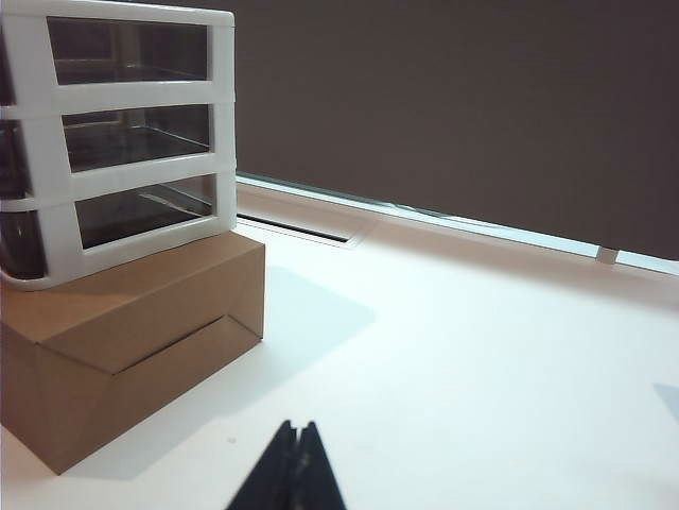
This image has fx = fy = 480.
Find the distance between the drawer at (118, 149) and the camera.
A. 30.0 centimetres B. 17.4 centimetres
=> A.
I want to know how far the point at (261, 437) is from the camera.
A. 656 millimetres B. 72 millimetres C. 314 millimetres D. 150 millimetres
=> C.
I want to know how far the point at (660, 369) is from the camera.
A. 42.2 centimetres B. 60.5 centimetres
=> A.
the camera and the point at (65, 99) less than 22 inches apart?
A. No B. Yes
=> B.
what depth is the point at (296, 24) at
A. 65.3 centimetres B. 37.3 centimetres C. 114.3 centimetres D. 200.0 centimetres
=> A.
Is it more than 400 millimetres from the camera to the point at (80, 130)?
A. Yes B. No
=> B.
